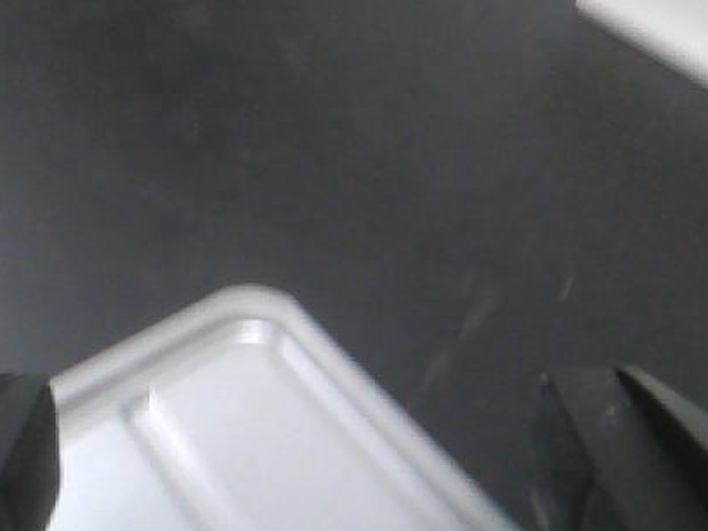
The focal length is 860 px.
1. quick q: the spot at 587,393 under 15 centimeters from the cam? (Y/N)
Y.
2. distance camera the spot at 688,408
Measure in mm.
The depth is 95 millimeters.
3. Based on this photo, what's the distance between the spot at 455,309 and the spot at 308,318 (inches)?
approx 1.9 inches
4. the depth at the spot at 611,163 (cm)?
The depth is 34.3 centimeters.
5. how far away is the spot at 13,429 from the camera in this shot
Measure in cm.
I'd estimate 9.9 centimeters.
